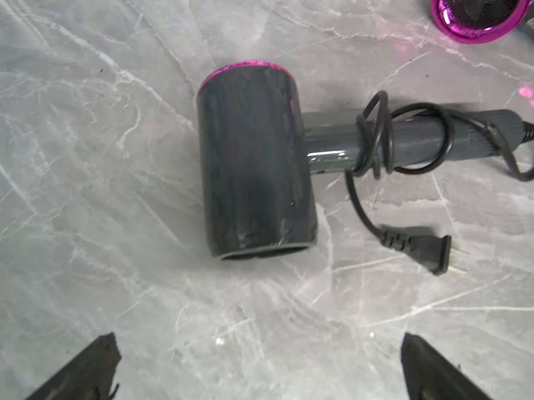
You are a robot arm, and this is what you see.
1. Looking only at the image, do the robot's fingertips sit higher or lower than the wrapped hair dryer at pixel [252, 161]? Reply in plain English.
The robot's fingertips are lower in the image.
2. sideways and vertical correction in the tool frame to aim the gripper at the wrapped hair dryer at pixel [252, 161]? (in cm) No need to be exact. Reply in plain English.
The alignment correction needed for the wrapped hair dryer at pixel [252, 161] in the gripper's frame is 1 cm to the left and 2 cm up.
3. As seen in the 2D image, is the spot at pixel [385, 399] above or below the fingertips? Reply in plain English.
In the 2D image, the spot at pixel [385, 399] is below the fingertips.
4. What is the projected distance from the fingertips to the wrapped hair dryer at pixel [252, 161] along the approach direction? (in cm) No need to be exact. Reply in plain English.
In the pointing direction, the distance still to close between the jaws and the wrapped hair dryer at pixel [252, 161] is 10 cm.
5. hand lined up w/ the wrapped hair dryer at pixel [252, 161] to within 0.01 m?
No
